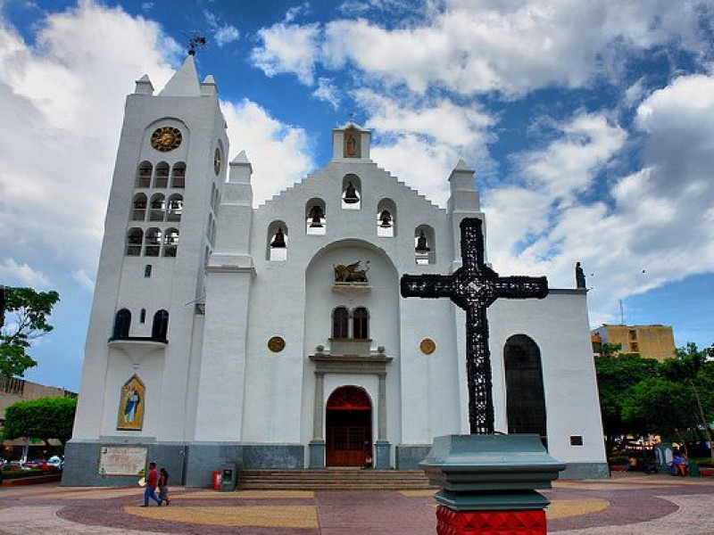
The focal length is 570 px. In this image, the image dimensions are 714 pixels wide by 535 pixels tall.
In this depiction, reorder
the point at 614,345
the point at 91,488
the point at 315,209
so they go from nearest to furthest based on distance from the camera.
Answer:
1. the point at 91,488
2. the point at 315,209
3. the point at 614,345

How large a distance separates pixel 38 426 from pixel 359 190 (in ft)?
70.5

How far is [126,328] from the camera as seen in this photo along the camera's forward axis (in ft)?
76.3

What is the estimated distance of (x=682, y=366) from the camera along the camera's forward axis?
28188 millimetres

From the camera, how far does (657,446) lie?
1063 inches

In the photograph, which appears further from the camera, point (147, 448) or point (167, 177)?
point (167, 177)

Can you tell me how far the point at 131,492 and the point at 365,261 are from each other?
1259 cm

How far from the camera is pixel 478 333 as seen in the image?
6250mm

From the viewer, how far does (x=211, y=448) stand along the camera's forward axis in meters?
20.7

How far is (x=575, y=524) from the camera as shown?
11.3 metres

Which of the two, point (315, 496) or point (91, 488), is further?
point (91, 488)

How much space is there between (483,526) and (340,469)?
18311 mm

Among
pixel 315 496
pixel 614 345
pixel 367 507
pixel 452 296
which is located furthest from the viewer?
pixel 614 345

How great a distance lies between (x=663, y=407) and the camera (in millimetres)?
28328

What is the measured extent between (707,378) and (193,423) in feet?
82.7

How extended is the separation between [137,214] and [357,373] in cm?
1197

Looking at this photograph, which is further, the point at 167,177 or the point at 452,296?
the point at 167,177

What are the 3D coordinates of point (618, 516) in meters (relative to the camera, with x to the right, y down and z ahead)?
(5.61, 5.34, 12.29)

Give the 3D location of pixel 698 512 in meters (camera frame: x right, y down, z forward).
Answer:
(7.58, 5.44, 12.76)

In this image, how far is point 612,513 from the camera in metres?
12.9

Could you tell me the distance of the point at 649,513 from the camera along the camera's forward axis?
12.8 metres

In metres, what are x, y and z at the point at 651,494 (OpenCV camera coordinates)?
(8.67, 6.67, 16.88)

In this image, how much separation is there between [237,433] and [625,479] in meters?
16.0
